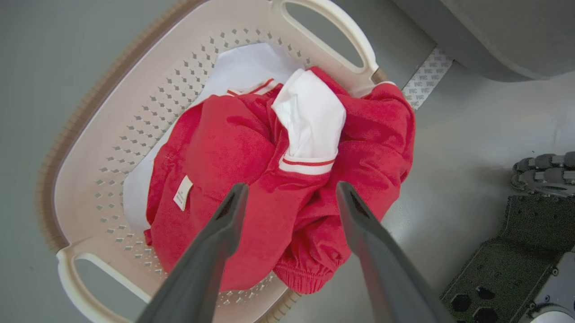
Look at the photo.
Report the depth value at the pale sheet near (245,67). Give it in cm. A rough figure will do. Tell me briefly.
Somewhere near 27 cm.
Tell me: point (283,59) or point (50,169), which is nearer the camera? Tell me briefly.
point (50,169)
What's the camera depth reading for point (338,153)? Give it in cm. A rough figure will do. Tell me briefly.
The camera is 20 cm from point (338,153).
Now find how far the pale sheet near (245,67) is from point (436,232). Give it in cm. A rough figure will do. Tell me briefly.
39 cm
